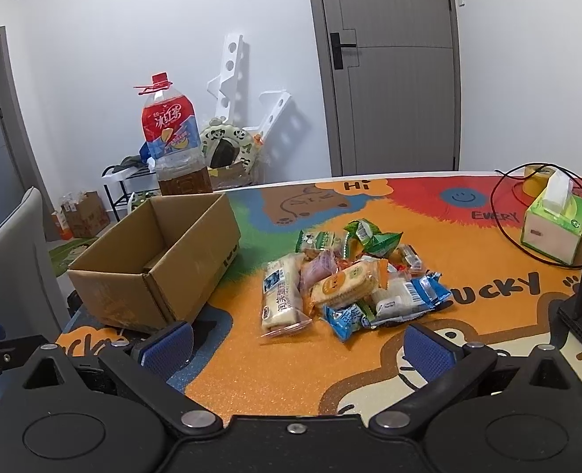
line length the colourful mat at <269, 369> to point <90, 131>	2.58 meters
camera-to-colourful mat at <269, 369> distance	0.32 meters
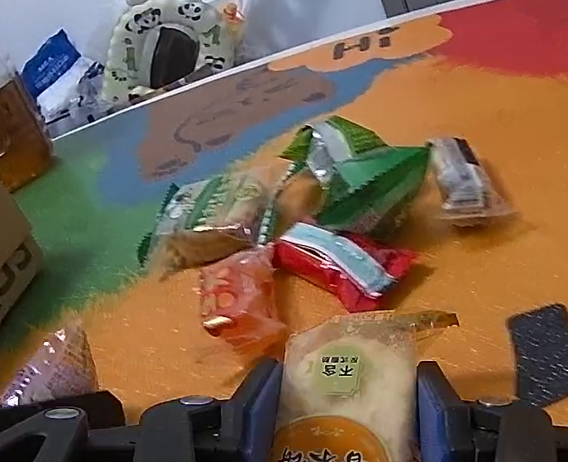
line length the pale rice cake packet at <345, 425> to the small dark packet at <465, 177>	0.14 meters
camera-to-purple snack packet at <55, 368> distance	0.21 meters
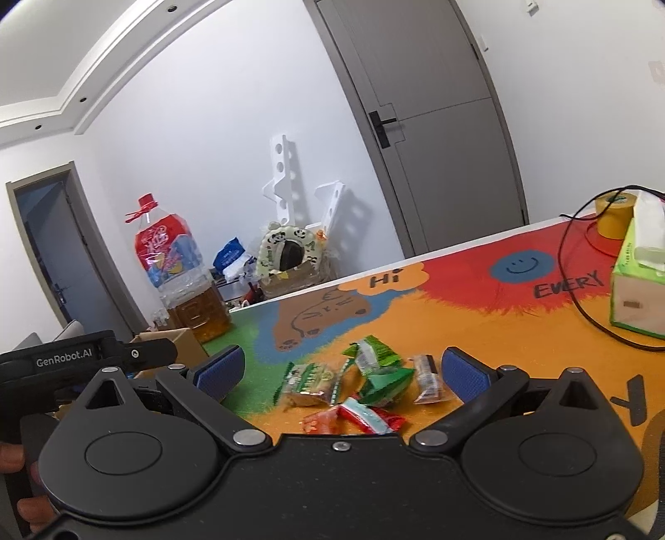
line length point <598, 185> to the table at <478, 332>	1.01 meters
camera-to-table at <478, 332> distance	0.30 meters
